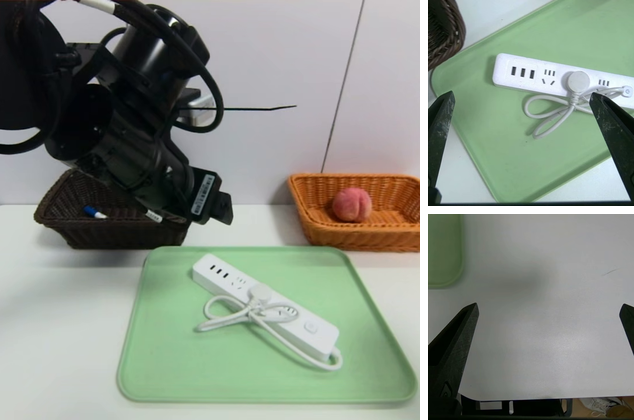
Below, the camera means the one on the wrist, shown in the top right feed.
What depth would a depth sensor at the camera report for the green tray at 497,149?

The z-distance from the camera to the green tray at 497,149 is 301 millimeters.

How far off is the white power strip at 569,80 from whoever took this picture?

In this image, the depth of the white power strip at 569,80 is roughly 274 millimeters.

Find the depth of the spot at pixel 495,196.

The spot at pixel 495,196 appears at a camera distance of 296 millimeters.

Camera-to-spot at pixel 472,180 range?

Seen from the camera, the spot at pixel 472,180 lies at a depth of 295 millimeters.

